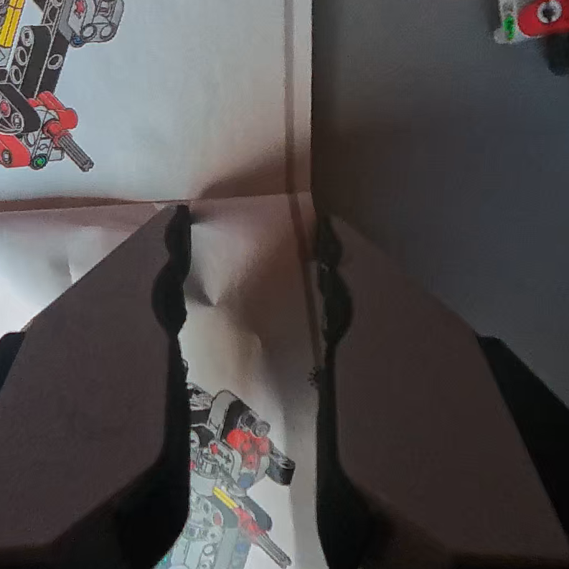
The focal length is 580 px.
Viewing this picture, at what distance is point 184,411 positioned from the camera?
0.081m

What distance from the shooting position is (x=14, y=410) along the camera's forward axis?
0.259 feet

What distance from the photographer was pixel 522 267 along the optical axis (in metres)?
0.167

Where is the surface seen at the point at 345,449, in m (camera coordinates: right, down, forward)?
(0.008, 0.021, 0.076)

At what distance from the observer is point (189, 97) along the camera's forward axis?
5.90 inches

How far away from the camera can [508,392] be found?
85mm

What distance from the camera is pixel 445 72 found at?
0.155 meters

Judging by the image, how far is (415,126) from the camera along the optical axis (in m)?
0.157

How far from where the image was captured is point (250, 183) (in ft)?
0.511

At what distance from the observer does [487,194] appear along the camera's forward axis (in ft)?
0.533
